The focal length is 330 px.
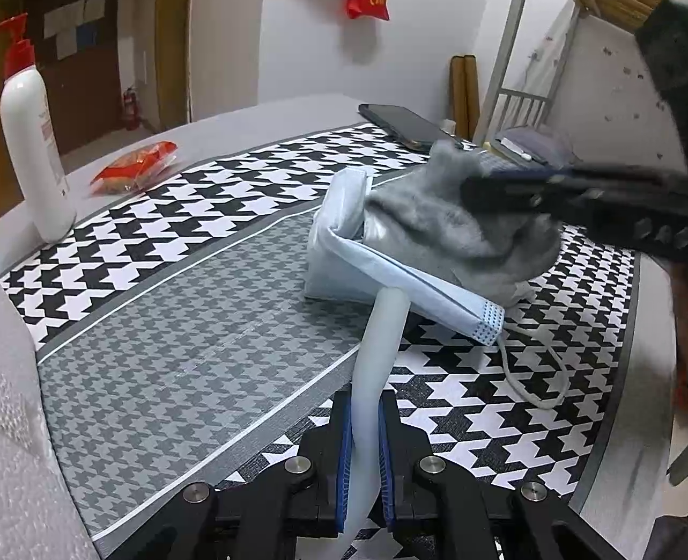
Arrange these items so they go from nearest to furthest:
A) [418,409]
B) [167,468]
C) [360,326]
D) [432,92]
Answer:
[167,468]
[418,409]
[360,326]
[432,92]

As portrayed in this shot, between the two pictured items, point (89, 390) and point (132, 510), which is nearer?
point (132, 510)

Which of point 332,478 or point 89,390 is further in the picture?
point 89,390

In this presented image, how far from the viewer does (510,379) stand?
0.471ft

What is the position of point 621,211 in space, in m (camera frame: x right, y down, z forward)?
(0.083, -0.024, 0.072)

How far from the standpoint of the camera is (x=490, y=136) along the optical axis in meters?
1.332

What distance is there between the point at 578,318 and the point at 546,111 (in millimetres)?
2140

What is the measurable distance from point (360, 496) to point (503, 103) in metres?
1.693

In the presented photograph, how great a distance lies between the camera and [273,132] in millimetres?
350

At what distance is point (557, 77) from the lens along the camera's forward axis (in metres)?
1.467

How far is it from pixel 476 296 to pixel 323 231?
0.072 m

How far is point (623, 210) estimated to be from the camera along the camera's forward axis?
0.235 ft

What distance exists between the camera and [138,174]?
0.234 metres

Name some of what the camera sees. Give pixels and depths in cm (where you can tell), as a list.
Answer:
- metal bunk bed (571, 20)
- mask (393, 264): 13.2 cm

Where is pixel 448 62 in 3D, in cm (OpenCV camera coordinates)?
(63.3, -142.1, 171.7)

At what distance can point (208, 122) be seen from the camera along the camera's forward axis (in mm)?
376

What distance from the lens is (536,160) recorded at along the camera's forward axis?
120.5 cm

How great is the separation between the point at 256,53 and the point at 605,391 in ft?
4.532
